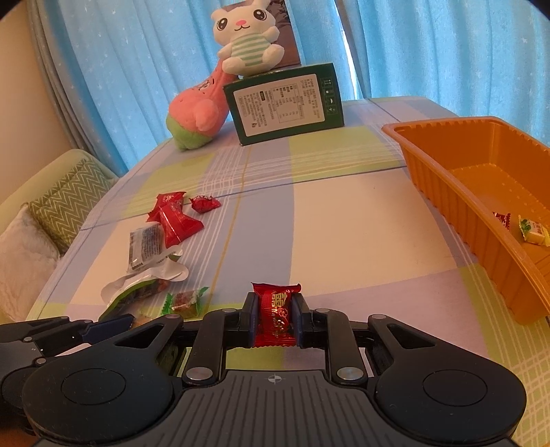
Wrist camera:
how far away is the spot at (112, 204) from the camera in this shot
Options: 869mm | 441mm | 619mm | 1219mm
441mm
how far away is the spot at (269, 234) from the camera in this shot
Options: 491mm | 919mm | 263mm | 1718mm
263mm
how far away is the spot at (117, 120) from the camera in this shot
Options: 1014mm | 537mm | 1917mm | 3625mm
1014mm
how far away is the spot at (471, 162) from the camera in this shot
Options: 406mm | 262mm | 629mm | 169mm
262mm
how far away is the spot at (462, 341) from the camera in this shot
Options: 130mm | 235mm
130mm
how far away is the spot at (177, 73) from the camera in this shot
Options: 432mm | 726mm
726mm
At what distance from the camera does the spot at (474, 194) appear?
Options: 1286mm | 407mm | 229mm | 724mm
229mm
